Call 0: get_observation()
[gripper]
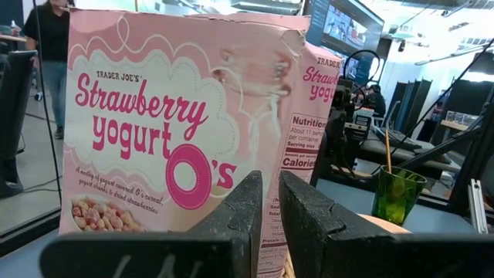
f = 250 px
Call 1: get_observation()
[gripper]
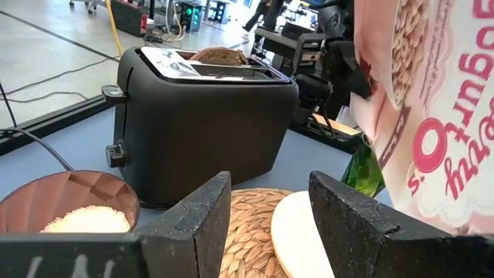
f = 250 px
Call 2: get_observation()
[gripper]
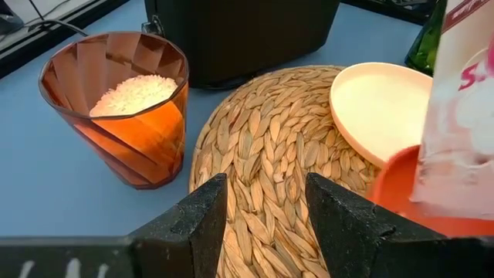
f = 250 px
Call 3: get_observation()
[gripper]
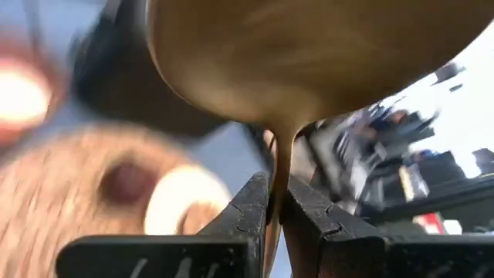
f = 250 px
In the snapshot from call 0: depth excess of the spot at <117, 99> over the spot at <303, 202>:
10cm
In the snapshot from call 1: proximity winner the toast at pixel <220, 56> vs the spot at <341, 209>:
The spot at <341, 209>
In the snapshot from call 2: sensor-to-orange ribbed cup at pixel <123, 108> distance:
19cm
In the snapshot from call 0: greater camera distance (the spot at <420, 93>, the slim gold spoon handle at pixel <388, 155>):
The spot at <420, 93>
